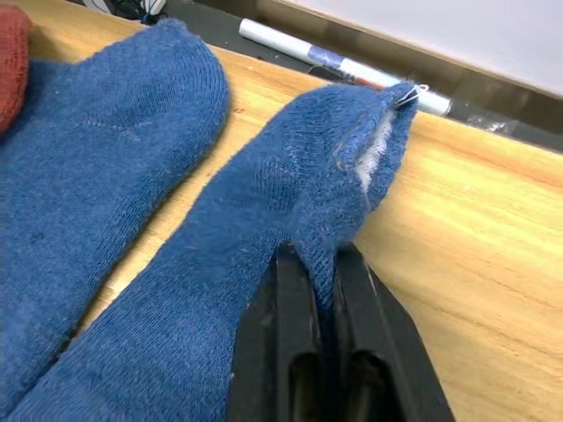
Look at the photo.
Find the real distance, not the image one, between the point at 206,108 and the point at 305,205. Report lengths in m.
Around 0.067 m, point to point.
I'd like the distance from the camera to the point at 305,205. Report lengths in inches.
Approximately 3.6 in.
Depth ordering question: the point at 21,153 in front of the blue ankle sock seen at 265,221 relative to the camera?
no
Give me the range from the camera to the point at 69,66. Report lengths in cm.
Maybe 14.6 cm.
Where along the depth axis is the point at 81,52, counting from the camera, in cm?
Looks like 16.1 cm.
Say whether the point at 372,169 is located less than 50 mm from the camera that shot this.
no
